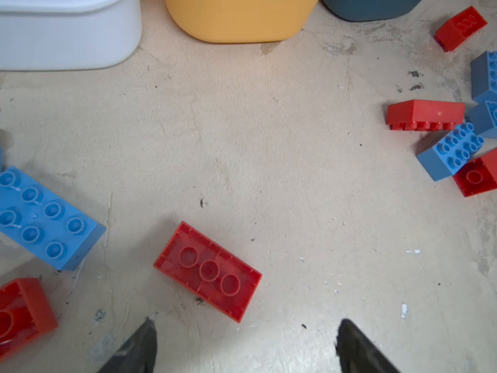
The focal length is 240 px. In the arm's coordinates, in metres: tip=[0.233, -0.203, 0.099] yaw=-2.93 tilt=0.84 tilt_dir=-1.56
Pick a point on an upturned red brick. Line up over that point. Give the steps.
Upturned red brick: pixel (208, 271)
Going straight down, the gripper lands at: (222, 314)
Error right in the image ≈ -0.009 m
Error up in the image ≈ 0.024 m
Image right, in the arm's axes = (cos(yaw), sin(yaw)) = (cos(-2.93), sin(-2.93)) = (-0.978, -0.210)
Image up, in the arm's axes = (-sin(yaw), cos(yaw)) = (0.210, -0.978)
Move = error right * image right + error up * image up = -0.009 * (-0.978, -0.210) + 0.024 * (0.210, -0.978) = (0.014, -0.022) m
Goal = tip + move = (0.233, -0.203) + (0.014, -0.022) = (0.247, -0.225) m
Distance to move = sqrt(0.014^2 + (-0.022)^2) = 0.026 m
Already lined up (within 0.02 m)? 0.026 >= 0.02, so no
